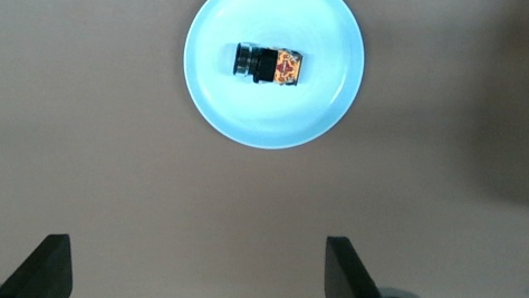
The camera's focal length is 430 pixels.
The TCP, moving up or down in the tool frame to center on the light blue plate at [268, 8], needs to go 0.13 metres up.
The remaining forward travel before the fingers are even with the light blue plate at [268, 8] is 0.30 metres.
The lateral offset of the light blue plate at [268, 8] from the gripper fingertips is 0.05 metres right.
